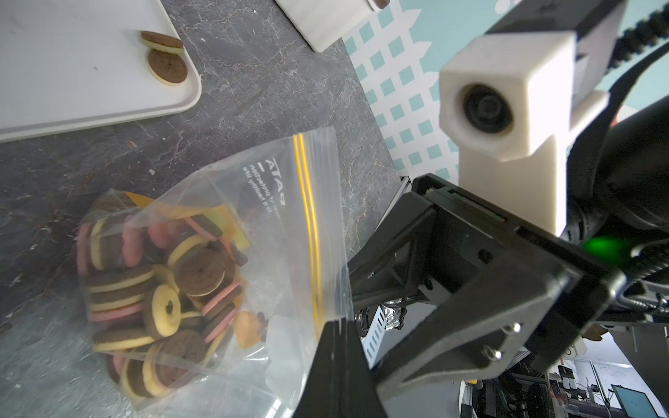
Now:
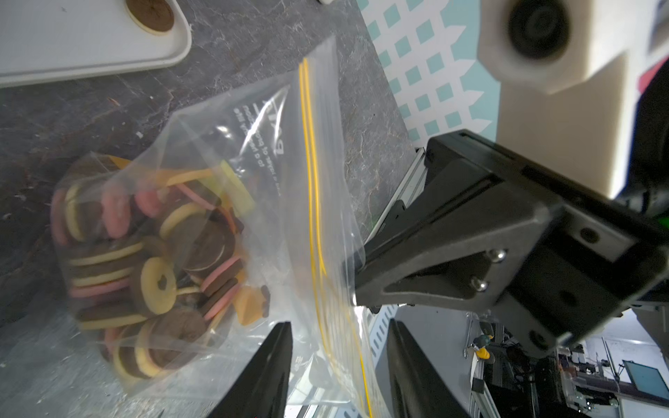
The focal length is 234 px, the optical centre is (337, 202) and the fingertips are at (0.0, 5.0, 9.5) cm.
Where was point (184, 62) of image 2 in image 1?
[193, 108]
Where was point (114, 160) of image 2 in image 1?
[130, 195]
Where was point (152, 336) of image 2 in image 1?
[159, 357]
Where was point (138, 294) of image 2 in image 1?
[149, 318]
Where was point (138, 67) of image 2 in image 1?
[155, 114]
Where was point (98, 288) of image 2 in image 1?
[113, 313]
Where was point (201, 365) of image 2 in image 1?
[196, 387]
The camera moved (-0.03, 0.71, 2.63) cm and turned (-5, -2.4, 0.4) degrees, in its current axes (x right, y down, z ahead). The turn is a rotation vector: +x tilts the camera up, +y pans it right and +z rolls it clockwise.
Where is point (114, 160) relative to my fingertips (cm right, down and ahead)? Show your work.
Match in image 1: (130, 195)
Lens distortion: small
With the camera's turn undone = (130, 195) rotated by (5, 2.4, -0.4) degrees = (146, 176)
Disparity in x = 146 - 114 = 32 px
Pixels from centre = 146 - 337 = -191 px
Depth = (focal length · move right - pixels from centre · move ahead) / disparity = (234 · (-0.03) - (-191) · 2.63) / 32 = (-7.02 - (-502.33)) / 32 = 495.31 / 32 = 15.5 cm
Right of the camera ≈ -14.9 cm
Down from the camera ≈ -2.7 cm
Offset = (right, down, depth) - fingertips = (-14.9, -2.7, 15.5) - (0.0, 5.0, 9.5) = (-14.9, -7.7, 6.0) cm
Between the fingers? no
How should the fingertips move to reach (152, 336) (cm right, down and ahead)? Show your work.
Match in image 1: (159, 357)
Lens distortion: small
With the camera's turn undone = (159, 357) rotated by (5, 2.4, -0.4) degrees = (183, 326)
Disparity in x = 183 - 152 = 31 px
Pixels from centre = 183 - 337 = -154 px
Depth = (focal length · move right - pixels from centre · move ahead) / disparity = (234 · (-0.03) - (-154) · 2.63) / 31 = (-7.02 - (-405.02)) / 31 = 398 / 31 = 12.8 cm
Right of the camera ≈ -10.1 cm
Down from the camera ≈ 6.9 cm
Offset = (right, down, depth) - fingertips = (-10.1, 6.9, 12.8) - (0.0, 5.0, 9.5) = (-10.1, 1.9, 3.3) cm
Between the fingers? no
